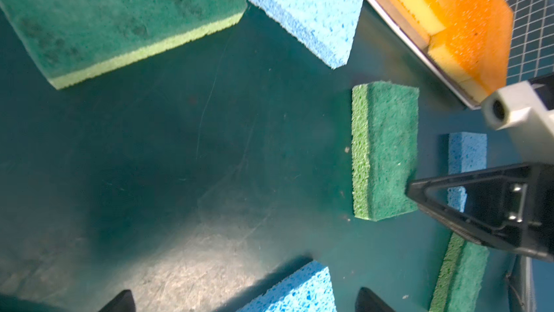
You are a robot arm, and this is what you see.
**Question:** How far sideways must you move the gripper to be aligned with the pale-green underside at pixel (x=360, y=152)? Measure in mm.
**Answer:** Roughly 103 mm right.

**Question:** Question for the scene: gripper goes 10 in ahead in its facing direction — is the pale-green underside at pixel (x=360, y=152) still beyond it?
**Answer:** no

